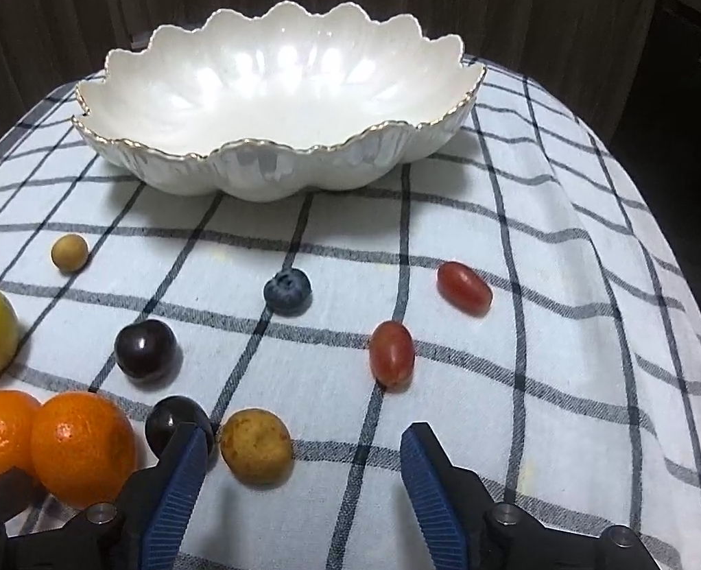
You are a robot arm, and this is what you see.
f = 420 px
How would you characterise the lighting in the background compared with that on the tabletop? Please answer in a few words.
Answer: The background is considerably darker.
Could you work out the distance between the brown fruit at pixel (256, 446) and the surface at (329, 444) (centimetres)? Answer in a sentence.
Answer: That's roughly 3.3 cm.
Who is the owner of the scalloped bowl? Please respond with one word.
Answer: Unknown
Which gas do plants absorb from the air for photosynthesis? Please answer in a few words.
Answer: Carbon dioxide
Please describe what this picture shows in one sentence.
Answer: A gripper with blue-padded fingers is positioned over a table covered with a white and dark checked cloth, on which various small fruits lie in front of a white scalloped bowl with a gold-coloured rim.
